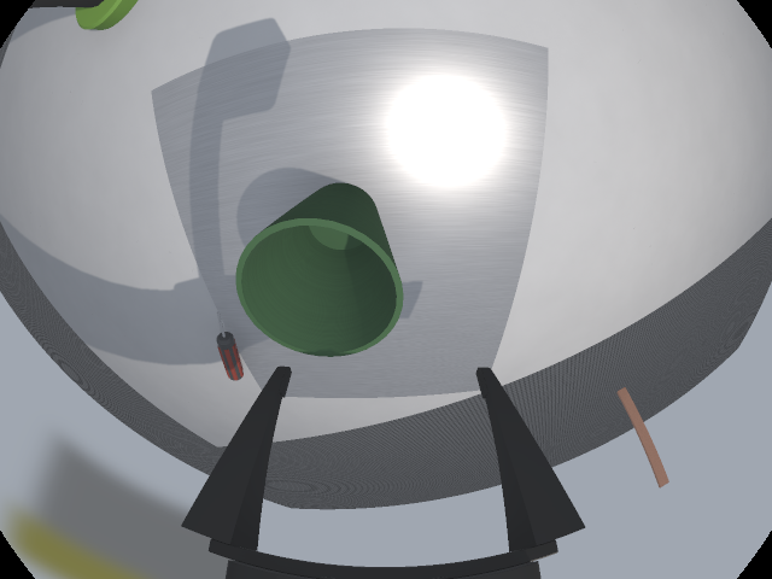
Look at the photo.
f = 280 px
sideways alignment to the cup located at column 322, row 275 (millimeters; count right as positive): -41
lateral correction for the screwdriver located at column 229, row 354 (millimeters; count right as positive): -164
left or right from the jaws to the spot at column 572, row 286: right
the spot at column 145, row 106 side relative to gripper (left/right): left
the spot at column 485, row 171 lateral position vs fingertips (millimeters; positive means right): 71
